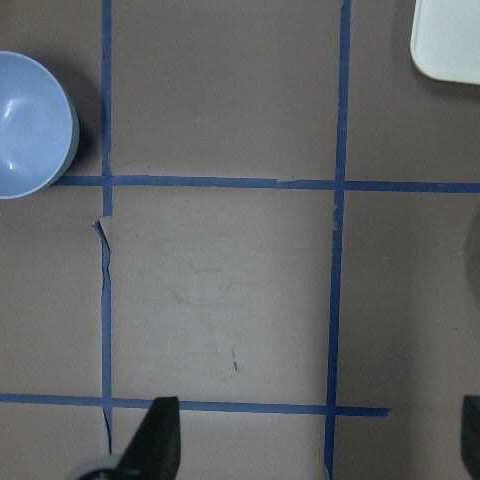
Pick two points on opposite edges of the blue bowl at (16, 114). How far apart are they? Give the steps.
True size ≈ 12.9 cm
Edges: (18, 54), (18, 196)
Size in pixels = 196 - 54 = 142 px
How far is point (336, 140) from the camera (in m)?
0.47
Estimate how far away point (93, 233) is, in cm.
48.3
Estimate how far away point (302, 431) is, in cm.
49.5
